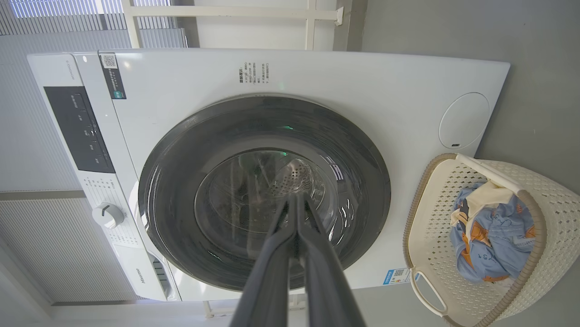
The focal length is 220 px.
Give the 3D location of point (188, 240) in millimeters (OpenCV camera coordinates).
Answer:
(-206, 158, 456)

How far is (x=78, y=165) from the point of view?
40.0cm

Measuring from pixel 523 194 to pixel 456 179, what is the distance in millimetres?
171

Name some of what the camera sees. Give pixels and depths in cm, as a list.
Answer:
- door (265, 191): 49.6 cm

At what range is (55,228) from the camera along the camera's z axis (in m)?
1.50

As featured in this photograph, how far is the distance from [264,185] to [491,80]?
1.528ft

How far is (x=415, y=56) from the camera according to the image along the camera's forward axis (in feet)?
1.16

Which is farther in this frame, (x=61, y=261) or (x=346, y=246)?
(x=61, y=261)

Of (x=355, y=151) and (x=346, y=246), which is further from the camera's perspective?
(x=346, y=246)

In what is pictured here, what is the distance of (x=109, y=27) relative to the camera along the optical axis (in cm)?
94.9

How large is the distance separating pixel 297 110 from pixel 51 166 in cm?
174.9

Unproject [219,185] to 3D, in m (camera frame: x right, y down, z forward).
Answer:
(-0.140, 0.047, 0.455)

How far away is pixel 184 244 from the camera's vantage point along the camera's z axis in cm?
45.3

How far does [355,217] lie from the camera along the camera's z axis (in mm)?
438

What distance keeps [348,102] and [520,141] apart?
1.025 ft

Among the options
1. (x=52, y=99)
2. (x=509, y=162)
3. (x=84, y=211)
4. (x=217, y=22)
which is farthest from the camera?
(x=84, y=211)

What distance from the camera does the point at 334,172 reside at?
1.338 ft

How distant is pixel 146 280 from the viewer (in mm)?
540
